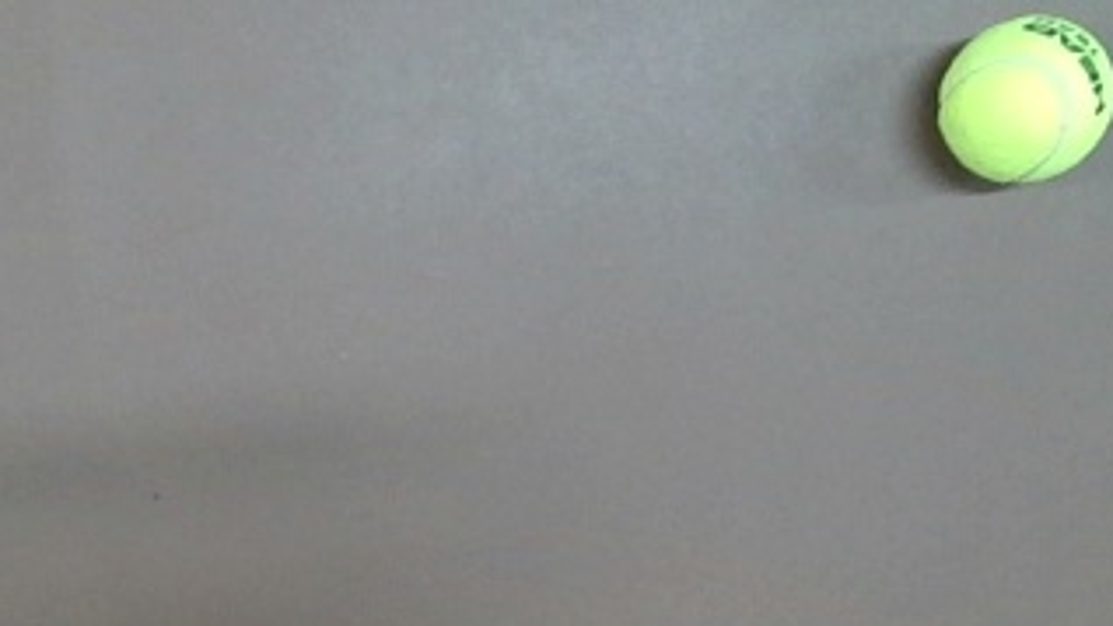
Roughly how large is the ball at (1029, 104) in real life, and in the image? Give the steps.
Physical size ~ 6.6 cm
Edges: (991, 28), (1063, 172)
Size in pixels = sqrt((1063 - 991)**2 + (172 - 28)**2) = 161 px
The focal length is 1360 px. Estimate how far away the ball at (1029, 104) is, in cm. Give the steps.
Distance from the camera = focal length * physical size / size in pixels = 1360 * 6.6 / 161 = 55.8 cm
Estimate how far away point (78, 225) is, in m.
0.616
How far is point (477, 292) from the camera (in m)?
0.617
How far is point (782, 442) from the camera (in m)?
0.627
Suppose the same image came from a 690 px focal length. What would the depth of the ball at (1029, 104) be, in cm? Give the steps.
Distance from the camera = focal length * physical size / size in pixels = 690 * 6.6 / 161 = 28.3 cm
